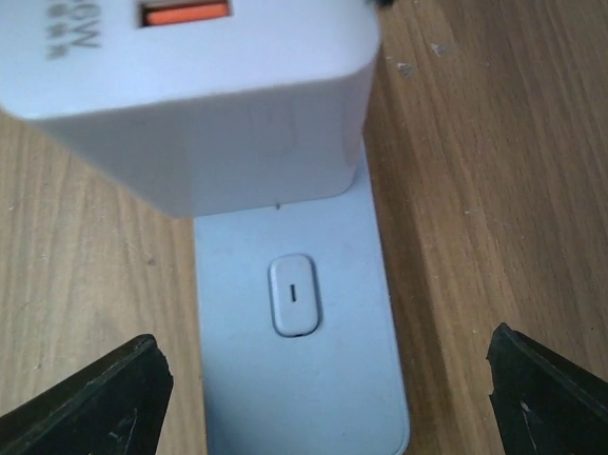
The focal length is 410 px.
(1) Which way, right or left, should you tell someone standing behind the camera and facing the same way to turn so the white plug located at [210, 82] is straight ahead?
Solution: left
(2) For the slowest grab of the white plug, should the gripper parked at the right or left edge of the picture be used?
Solution: right
(3) If the switch button located at [291, 272] and the white plug were lined up directly in front of the lens without changing how far each is from it, which would be at least partly hidden, the switch button located at [291, 272] or the white plug?
Solution: the switch button
